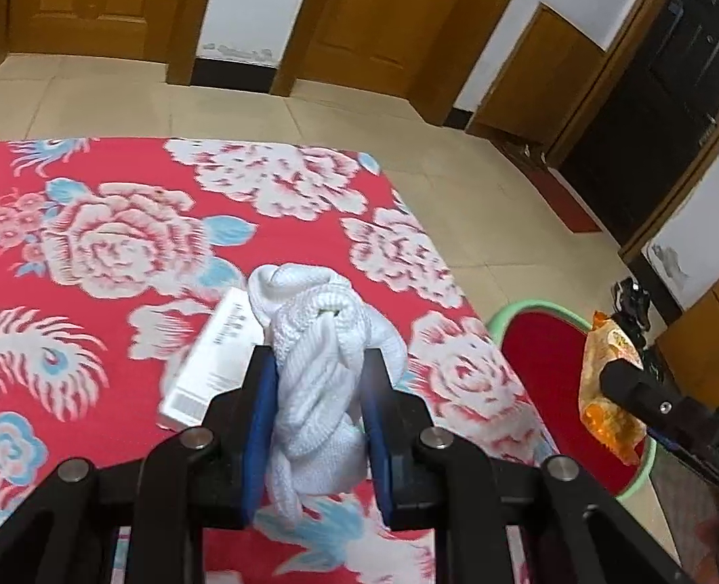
In this photo, of pixel (469, 405) and pixel (586, 169), the more distant one is pixel (586, 169).
The distance from the camera to pixel (537, 423) is 29 cm.
In camera coordinates, pixel (504, 223) has a depth of 169 cm.
Pixel (466, 97) lies at roughly 203 cm from the camera.
Seen from the camera, pixel (93, 7) lies at a depth of 114 cm.
Pixel (499, 22) has a depth from the camera of 166 cm.
